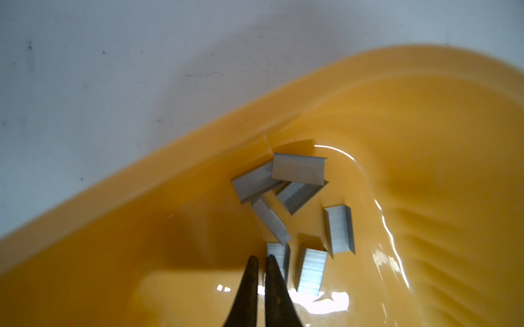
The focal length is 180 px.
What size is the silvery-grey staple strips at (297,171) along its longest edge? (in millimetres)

Around 26 millimetres, longest side.

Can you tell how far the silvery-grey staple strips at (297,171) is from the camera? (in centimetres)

It's about 9.2 centimetres away.

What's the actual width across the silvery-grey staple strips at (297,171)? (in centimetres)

My estimate is 1.3 centimetres.

